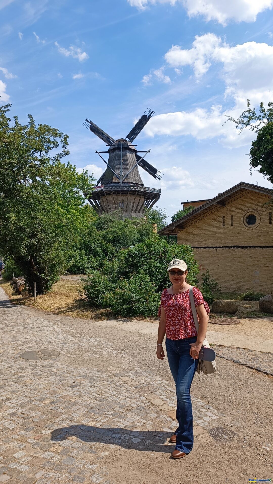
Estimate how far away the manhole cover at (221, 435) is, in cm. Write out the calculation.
Endpoints: (211, 428), (236, 436)
True size: about 31.8 cm
Size in pixels = sqrt((236 - 211)^2 + (436 - 428)^2) = 26 px
Focal length: about 340 px
Distance = focal length * true size / size in pixels = 340 * 31.8 / 26 = 415.8 cm
